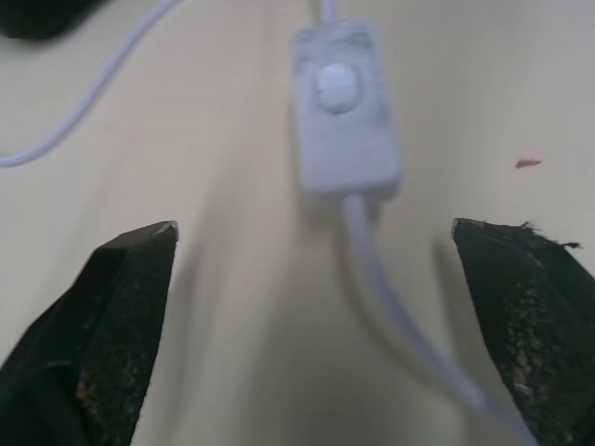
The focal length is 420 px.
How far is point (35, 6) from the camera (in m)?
0.192
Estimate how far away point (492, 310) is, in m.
0.083
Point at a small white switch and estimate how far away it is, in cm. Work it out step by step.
Pixel: (337, 89)
Endpoints: (316, 88), (361, 88)
Apparent size = 361 - 316 = 45 px
True size: about 1.2 cm
Depth = focal length * true size / apparent size = 420 * 1.2 / 45 = 11.2 cm
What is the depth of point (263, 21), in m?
0.186
